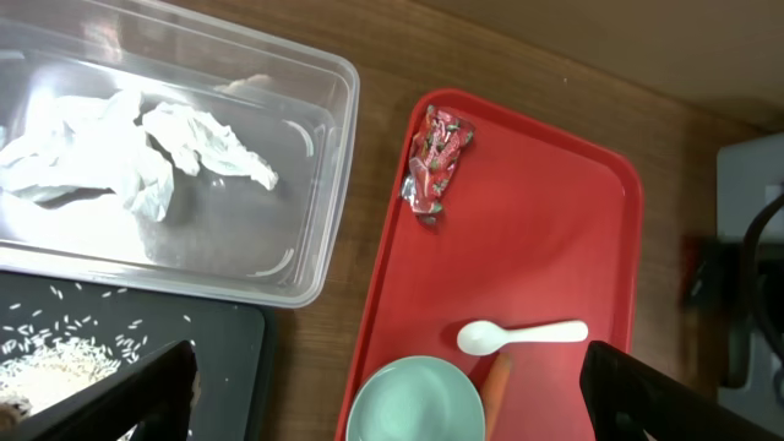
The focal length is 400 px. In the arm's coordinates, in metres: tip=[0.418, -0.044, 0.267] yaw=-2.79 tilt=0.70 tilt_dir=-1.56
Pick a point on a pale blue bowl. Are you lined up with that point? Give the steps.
Pale blue bowl: pixel (418, 403)
Going straight down, the gripper lands at: (306, 314)
Gap right in the image ≈ 0.101 m
Gap up in the image ≈ -0.076 m
Image right, in the arm's axes = (cos(yaw), sin(yaw)) = (cos(-2.79), sin(-2.79)) = (-0.939, -0.344)
Image up, in the arm's axes = (-sin(yaw), cos(yaw)) = (0.344, -0.939)
Move = gap right × image right + gap up × image up = 0.101 × (-0.939, -0.344) + (-0.076) × (0.344, -0.939) = (-0.121, 0.037) m
Target = tip + move = (0.418, -0.044) + (-0.121, 0.037) = (0.297, -0.007) m
Distance to move = √((-0.121)² + 0.037²) = 0.127 m
Lined up (within 0.02 m)? 0.127 ≥ 0.02, so no
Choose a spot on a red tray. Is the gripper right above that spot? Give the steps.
Red tray: pixel (523, 261)
Going straight down, the gripper lands at: (306, 314)
Gap right in the image ≈ 0.225 m
Gap up in the image ≈ 0.057 m
Image right, in the arm's axes = (cos(yaw), sin(yaw)) = (cos(-2.79), sin(-2.79)) = (-0.939, -0.344)
Image up, in the arm's axes = (-sin(yaw), cos(yaw)) = (0.344, -0.939)
Move = gap right × image right + gap up × image up = 0.225 × (-0.939, -0.344) + 0.057 × (0.344, -0.939) = (-0.192, -0.131) m
Target = tip + move = (0.418, -0.044) + (-0.192, -0.131) = (0.226, -0.175) m
Distance to move = √((-0.192)² + (-0.131)²) = 0.232 m
Lined up (within 0.02 m)? 0.232 ≥ 0.02, so no
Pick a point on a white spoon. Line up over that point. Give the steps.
White spoon: pixel (483, 336)
Going straight down, the gripper lands at: (306, 314)
Gap right in the image ≈ 0.168 m
Gap up in the image ≈ -0.019 m
Image right, in the arm's axes = (cos(yaw), sin(yaw)) = (cos(-2.79), sin(-2.79)) = (-0.939, -0.344)
Image up, in the arm's axes = (-sin(yaw), cos(yaw)) = (0.344, -0.939)
Move = gap right × image right + gap up × image up = 0.168 × (-0.939, -0.344) + (-0.019) × (0.344, -0.939) = (-0.164, -0.040) m
Target = tip + move = (0.418, -0.044) + (-0.164, -0.040) = (0.254, -0.084) m
Distance to move = √((-0.164)² + (-0.040)²) = 0.169 m
Already lined up (within 0.02 m)? 0.169 ≥ 0.02, so no
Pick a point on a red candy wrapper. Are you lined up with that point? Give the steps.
Red candy wrapper: pixel (445, 134)
Going straight down, the gripper lands at: (306, 314)
Gap right in the image ≈ 0.127 m
Gap up in the image ≈ 0.180 m
Image right, in the arm's axes = (cos(yaw), sin(yaw)) = (cos(-2.79), sin(-2.79)) = (-0.939, -0.344)
Image up, in the arm's axes = (-sin(yaw), cos(yaw)) = (0.344, -0.939)
Move = gap right × image right + gap up × image up = 0.127 × (-0.939, -0.344) + 0.180 × (0.344, -0.939) = (-0.057, -0.213) m
Target = tip + move = (0.418, -0.044) + (-0.057, -0.213) = (0.361, -0.257) m
Distance to move = √((-0.057)² + (-0.213)²) = 0.220 m
Lined up (within 0.02 m)? 0.220 ≥ 0.02, so no
